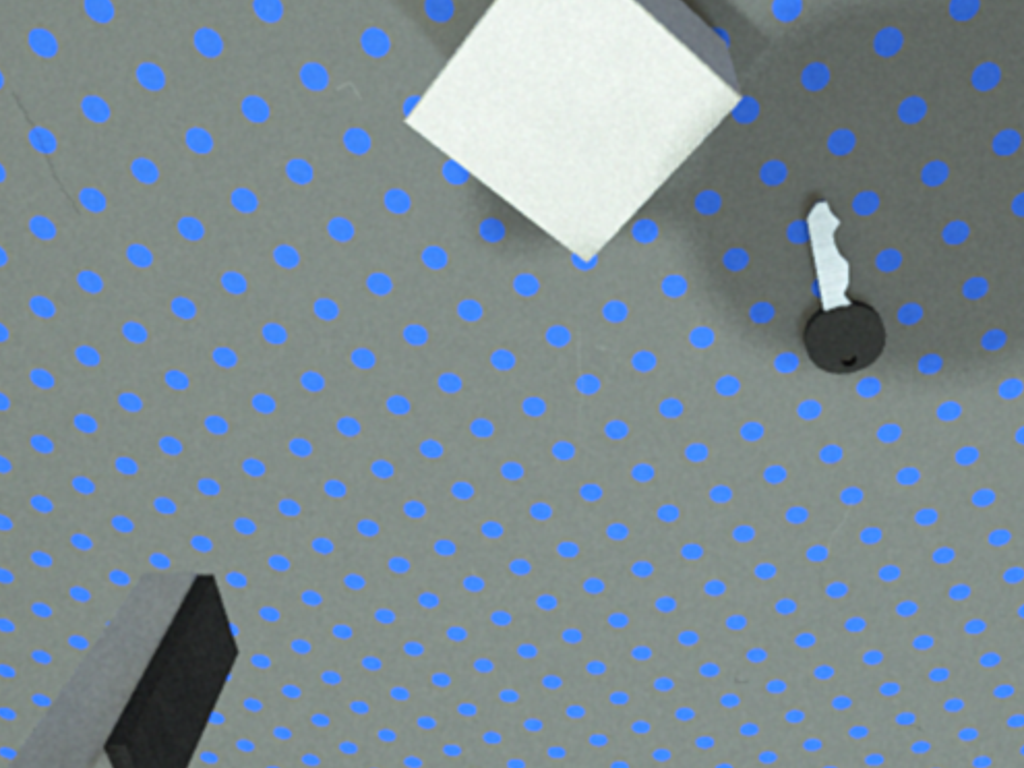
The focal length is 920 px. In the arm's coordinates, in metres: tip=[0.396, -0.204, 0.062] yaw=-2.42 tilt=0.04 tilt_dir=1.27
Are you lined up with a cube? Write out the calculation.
Cube: at (580, 85)
Where the gripper would land: (658, 186)
Error right in the picture ≈ -0.014 m
Error up in the picture ≈ 0.036 m
Picture right, in the arm's axes = (cos(yaw), sin(yaw)) = (cos(-2.42), sin(-2.42)) = (-0.751, -0.661)
Picture up, in the arm's axes = (-sin(yaw), cos(yaw)) = (0.661, -0.751)
Move = error right × picture right + error up × picture up = -0.014 × (-0.751, -0.661) + 0.036 × (0.661, -0.751) = (0.034, -0.018) m
New position = tip + move = (0.396, -0.204) + (0.034, -0.018) = (0.430, -0.222) m
Length of the move = √(0.034² + (-0.018)²) = 0.038 m
Lined up (within 0.02 m)? 0.038 ≥ 0.02, so no
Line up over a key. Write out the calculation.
Key: at (838, 313)
Where the gripper would land: (658, 186)
Error right in the picture ≈ 0.045 m
Error up in the picture ≈ -0.033 m
Picture right, in the arm's axes = (cos(yaw), sin(yaw)) = (cos(-2.42), sin(-2.42)) = (-0.751, -0.661)
Picture up, in the arm's axes = (-sin(yaw), cos(yaw)) = (0.661, -0.751)
Move = error right × picture right + error up × picture up = 0.045 × (-0.751, -0.661) + (-0.033) × (0.661, -0.751) = (-0.056, -0.005) m
New position = tip + move = (0.396, -0.204) + (-0.056, -0.005) = (0.340, -0.209) m
Length of the move = √((-0.056)² + (-0.005)²) = 0.056 m
Lined up before moving (within 0.02 m)? 0.056 ≥ 0.02, so no
